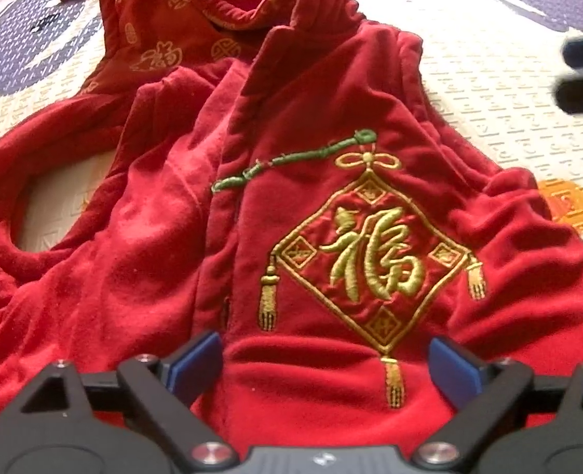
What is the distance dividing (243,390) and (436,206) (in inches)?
4.56

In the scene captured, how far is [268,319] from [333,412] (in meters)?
0.046

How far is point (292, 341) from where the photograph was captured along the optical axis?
0.144m

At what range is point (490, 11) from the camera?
1.196ft

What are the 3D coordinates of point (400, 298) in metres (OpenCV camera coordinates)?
(0.045, 0.025, 0.154)

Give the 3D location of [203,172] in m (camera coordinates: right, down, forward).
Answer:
(-0.046, -0.034, 0.197)

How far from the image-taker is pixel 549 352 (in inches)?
4.86

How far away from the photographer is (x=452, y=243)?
0.160 metres

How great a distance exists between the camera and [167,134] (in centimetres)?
22.5

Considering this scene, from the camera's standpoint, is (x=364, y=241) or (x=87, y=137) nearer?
(x=364, y=241)

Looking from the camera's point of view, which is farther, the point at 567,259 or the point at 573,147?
the point at 573,147

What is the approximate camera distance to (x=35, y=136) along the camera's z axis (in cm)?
22.0

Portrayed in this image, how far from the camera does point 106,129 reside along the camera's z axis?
0.799ft

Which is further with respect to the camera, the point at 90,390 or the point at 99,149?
the point at 99,149

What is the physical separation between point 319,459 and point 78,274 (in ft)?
0.532

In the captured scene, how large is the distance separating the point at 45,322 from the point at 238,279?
101 millimetres

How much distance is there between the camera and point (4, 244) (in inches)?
7.16

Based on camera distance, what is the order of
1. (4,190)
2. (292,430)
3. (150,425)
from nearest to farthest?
(150,425)
(292,430)
(4,190)

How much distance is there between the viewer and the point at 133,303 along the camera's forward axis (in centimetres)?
16.1

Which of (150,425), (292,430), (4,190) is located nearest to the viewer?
(150,425)

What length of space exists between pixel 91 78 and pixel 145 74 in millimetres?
58

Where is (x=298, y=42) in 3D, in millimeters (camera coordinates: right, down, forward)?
(2, -117, 213)

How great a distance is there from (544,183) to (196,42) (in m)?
0.277
